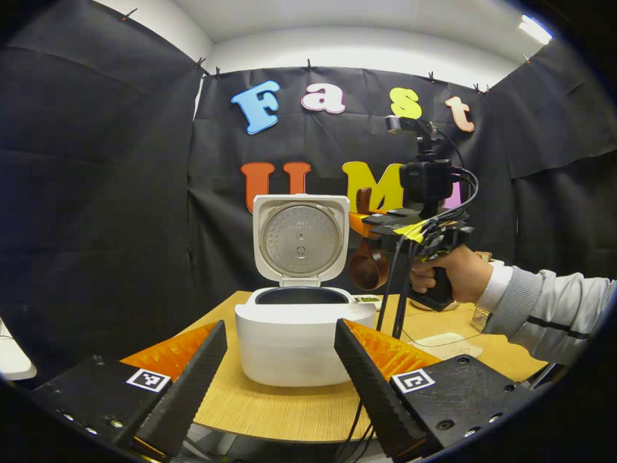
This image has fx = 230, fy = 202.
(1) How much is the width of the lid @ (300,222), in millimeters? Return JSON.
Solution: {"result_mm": 233}
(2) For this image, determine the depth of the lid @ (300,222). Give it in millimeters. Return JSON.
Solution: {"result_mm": 572}
